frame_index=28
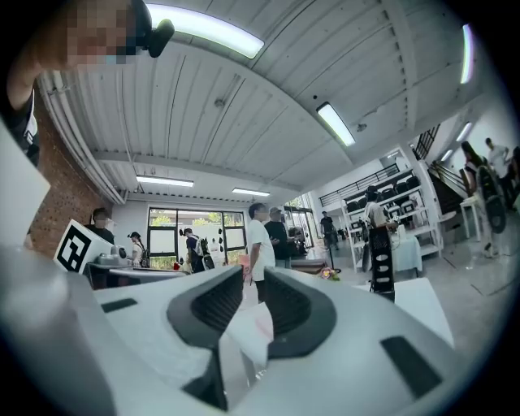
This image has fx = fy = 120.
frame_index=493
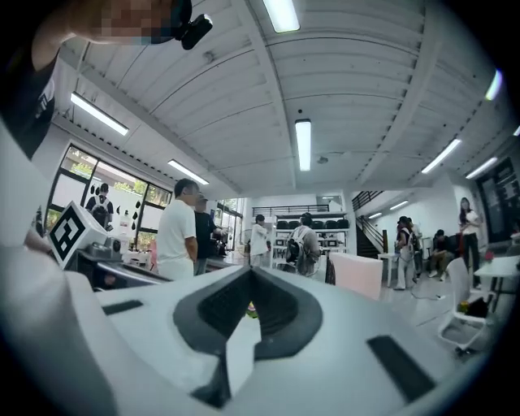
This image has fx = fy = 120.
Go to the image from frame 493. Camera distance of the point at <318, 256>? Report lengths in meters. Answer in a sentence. It's 1.55 m away.
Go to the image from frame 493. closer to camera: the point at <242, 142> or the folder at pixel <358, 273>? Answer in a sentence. The nearer one is the folder at pixel <358, 273>.
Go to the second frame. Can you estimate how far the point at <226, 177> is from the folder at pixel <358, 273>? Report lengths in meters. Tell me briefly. roughly 3.63 m
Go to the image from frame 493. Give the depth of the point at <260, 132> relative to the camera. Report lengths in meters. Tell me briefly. 1.88 m.
